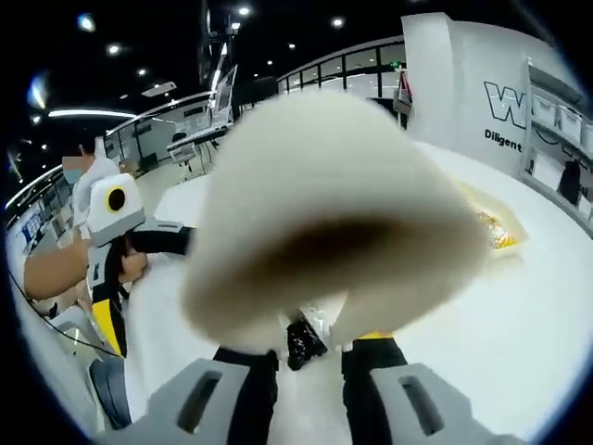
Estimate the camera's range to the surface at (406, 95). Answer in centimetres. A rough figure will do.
176
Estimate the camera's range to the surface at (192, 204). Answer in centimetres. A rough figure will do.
35
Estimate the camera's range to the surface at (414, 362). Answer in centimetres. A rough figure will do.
10
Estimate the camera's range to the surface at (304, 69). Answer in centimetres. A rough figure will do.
398
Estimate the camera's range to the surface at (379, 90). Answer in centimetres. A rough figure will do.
268
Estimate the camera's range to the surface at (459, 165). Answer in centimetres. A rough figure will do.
52
